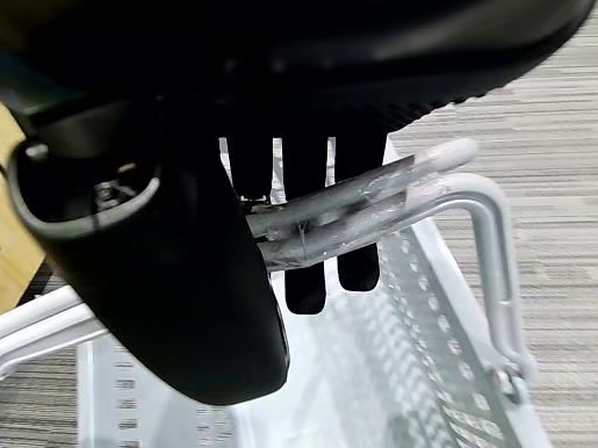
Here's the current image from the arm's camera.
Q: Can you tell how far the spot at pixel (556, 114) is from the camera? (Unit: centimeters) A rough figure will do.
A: It's 118 centimeters away.
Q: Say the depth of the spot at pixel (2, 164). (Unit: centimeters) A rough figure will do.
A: It's about 68 centimeters away.
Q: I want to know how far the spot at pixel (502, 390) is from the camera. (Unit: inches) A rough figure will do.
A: About 7 inches.
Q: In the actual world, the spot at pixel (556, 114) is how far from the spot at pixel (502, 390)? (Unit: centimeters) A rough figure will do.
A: About 131 centimeters.
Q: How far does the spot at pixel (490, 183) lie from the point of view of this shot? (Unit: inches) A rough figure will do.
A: It's roughly 5 inches from the lens.
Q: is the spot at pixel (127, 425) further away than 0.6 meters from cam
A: no
